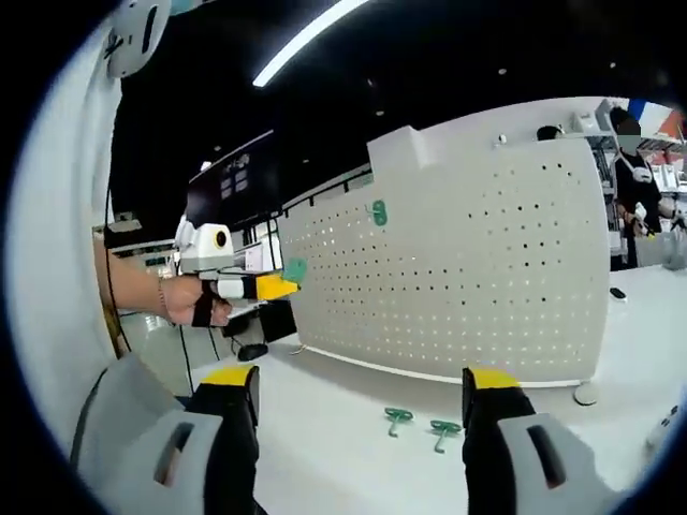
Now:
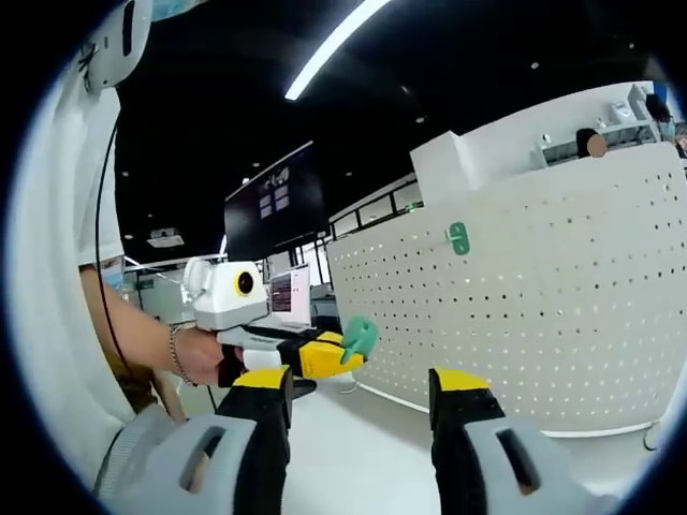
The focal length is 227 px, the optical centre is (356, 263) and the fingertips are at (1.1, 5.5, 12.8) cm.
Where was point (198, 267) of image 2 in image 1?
[187, 227]
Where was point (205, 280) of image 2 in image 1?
[192, 236]
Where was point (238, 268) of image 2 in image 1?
[216, 228]
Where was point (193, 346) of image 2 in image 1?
[178, 287]
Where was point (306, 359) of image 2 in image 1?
[260, 285]
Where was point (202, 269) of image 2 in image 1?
[189, 229]
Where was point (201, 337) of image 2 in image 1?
[185, 280]
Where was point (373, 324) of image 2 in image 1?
[303, 260]
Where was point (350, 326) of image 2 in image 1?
[289, 262]
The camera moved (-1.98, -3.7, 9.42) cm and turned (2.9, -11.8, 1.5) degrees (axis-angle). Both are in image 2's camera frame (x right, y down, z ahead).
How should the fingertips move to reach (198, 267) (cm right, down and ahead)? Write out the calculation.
Same point in image 1: (187, 227)
Lens distortion: too large to triangulate
Depth ≈ 18.7 cm
Right of the camera ≈ -15.8 cm
Down from the camera ≈ 0.4 cm
Offset = (right, down, depth) − fingertips = (-15.8, 0.4, 18.7) − (1.1, 5.5, 12.8) = (-16.9, -5.1, 5.9) cm
Is that point where the fingertips would close? no
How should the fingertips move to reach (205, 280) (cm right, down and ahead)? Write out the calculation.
Same point in image 1: (192, 236)
Lens distortion: too large to triangulate
Depth ≈ 18.9 cm
Right of the camera ≈ -14.9 cm
Down from the camera ≈ 1.7 cm
Offset = (right, down, depth) − fingertips = (-14.9, 1.7, 18.9) − (1.1, 5.5, 12.8) = (-16.0, -3.8, 6.1) cm
Is that point where the fingertips would close? no
